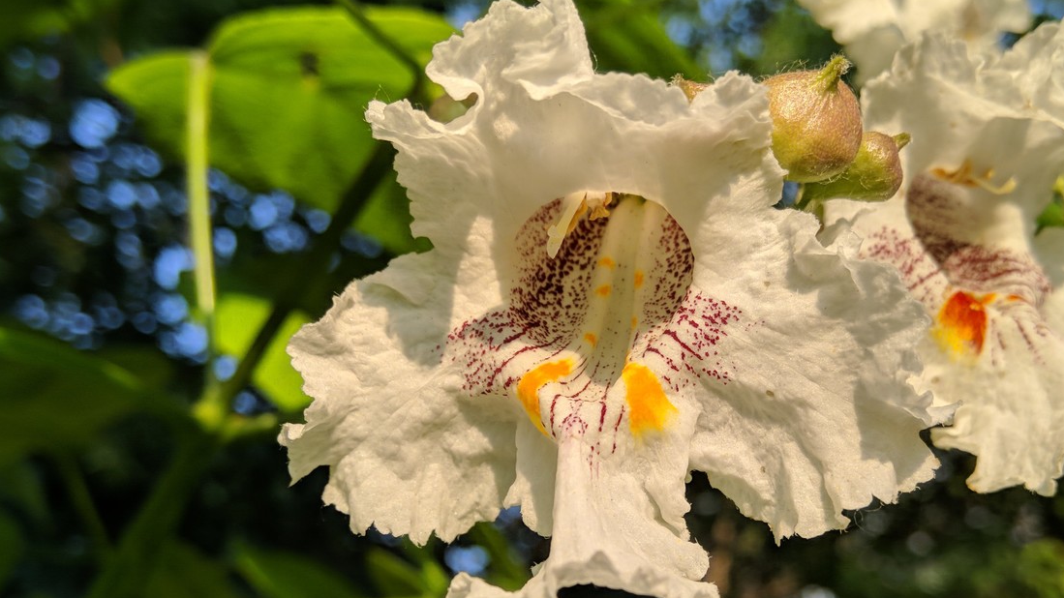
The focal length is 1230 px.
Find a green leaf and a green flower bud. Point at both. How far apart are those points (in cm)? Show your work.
Green leaf: pixel (293, 101), depth ≈ 18.9 cm
Green flower bud: pixel (814, 122), depth ≈ 9.6 cm
Gap across the image ≈ 6.7 cm
Depth gap = 18.9 - 9.6 = 9.3 cm
Distance = √(gap across the image² + depth gap²) = √(6.7² + 9.3²) = 11.5 cm
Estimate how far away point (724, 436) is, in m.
0.102
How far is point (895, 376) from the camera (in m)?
0.095
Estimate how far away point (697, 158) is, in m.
0.097
